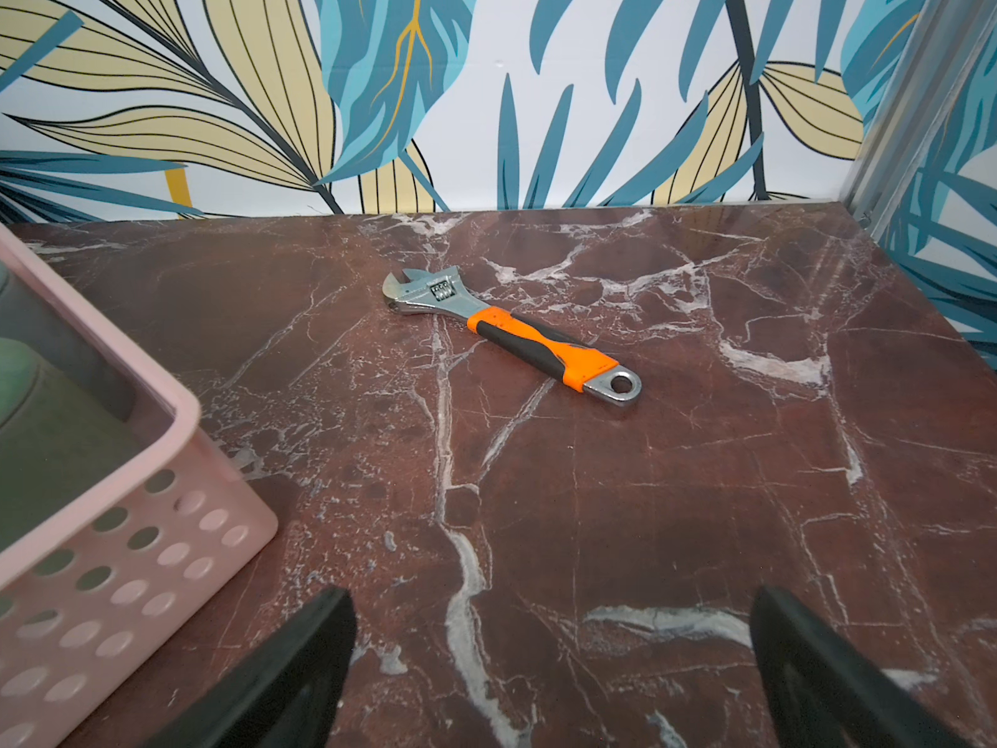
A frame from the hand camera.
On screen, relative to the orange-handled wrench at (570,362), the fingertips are lower.
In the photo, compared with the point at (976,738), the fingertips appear higher.
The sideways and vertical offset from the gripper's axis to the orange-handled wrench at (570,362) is 0.010 metres right and 0.020 metres down.
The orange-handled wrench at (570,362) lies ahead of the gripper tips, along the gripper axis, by 0.161 metres.
